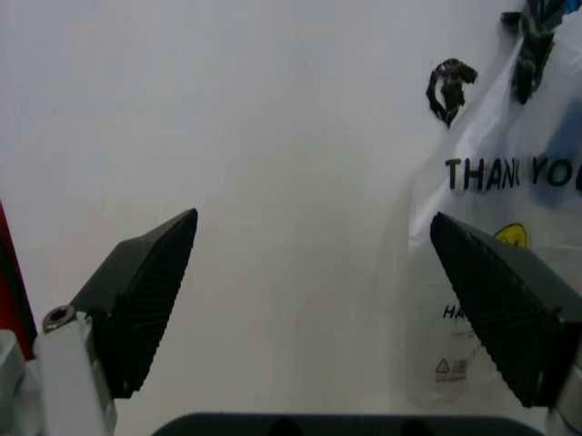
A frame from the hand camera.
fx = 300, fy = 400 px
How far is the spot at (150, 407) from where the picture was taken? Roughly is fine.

Around 531 millimeters.

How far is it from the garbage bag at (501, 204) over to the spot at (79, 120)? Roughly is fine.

About 612 millimeters.

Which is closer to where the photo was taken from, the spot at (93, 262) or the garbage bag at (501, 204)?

The garbage bag at (501, 204), I think.

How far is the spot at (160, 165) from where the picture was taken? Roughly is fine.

439 millimeters, roughly.

